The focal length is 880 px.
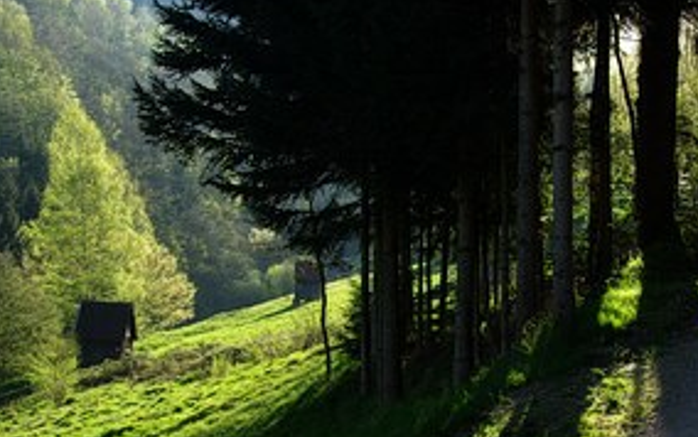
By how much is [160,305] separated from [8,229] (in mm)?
16170

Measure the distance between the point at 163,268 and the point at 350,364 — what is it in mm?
41002

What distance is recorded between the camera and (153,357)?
49669mm

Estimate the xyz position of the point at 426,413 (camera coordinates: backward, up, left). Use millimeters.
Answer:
(-9747, -2203, -879)

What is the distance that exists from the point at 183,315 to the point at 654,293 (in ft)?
189

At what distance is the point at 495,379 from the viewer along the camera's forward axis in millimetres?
10147

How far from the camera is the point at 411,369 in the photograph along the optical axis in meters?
24.1

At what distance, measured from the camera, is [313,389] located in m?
27.5

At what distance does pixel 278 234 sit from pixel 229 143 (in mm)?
3473

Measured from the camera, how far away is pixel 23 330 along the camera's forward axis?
45.3 meters

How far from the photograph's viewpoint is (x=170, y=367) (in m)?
44.9

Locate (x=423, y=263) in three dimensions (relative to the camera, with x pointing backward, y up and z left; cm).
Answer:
(-2469, -130, -215)

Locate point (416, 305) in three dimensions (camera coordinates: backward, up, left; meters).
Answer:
(-26.70, -2.68, -2.10)

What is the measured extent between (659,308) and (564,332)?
180cm

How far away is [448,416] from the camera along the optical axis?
29.8 feet

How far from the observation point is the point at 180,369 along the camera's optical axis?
43634mm

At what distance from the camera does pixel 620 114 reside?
26.2 m
